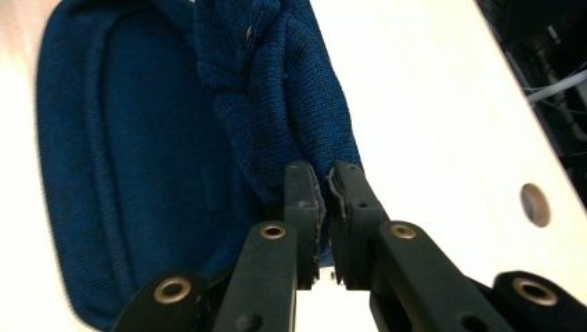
Query: nearer the camera? the surface at (326, 299) or the surface at (432, 91)
Result: The surface at (326, 299)
Query: Could you figure out which of the surface at (130, 213) and the surface at (265, 96) is farther away?
Result: The surface at (130, 213)
Query: Determine the distance from the surface at (371, 114) to the surface at (468, 58).
Result: 18.6cm
Query: Estimate the camera's range to the surface at (528, 54).
Result: 170.3cm
Query: How far back from the lens is the surface at (468, 58)?
Result: 36.7cm
Query: If I'm looking through this camera, how far away is the surface at (371, 114)?
Result: 28.1cm
